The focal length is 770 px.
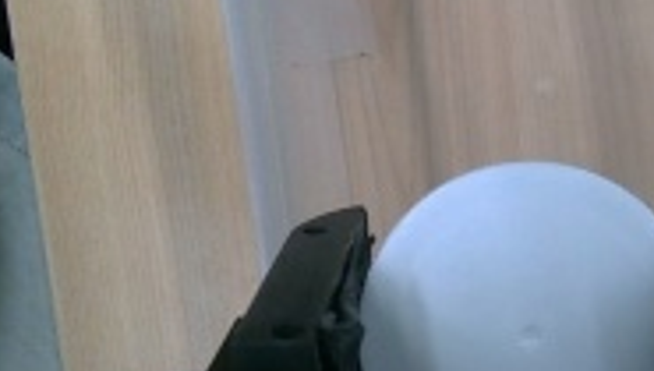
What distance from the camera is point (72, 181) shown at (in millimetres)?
266

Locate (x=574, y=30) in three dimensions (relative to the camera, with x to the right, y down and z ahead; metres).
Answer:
(0.081, -0.051, 0.242)

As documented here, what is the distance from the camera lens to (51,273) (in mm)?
266

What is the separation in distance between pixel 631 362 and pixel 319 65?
0.608 feet

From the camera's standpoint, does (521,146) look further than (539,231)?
Yes

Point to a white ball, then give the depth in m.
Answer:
(524, 326), 0.084 m

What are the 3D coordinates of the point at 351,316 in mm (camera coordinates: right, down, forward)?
(3, 14, 84)

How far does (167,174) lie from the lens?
262 mm

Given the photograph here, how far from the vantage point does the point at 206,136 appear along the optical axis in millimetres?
260

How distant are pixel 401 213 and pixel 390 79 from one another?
4.4 centimetres

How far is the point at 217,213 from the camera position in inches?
10.20

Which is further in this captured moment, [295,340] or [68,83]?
[68,83]

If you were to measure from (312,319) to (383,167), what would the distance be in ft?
0.581

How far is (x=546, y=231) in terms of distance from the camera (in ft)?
0.278

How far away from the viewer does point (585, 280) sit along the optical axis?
8.4 cm

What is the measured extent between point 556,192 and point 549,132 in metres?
0.166

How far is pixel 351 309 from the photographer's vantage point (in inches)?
3.35

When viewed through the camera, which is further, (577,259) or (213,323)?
(213,323)
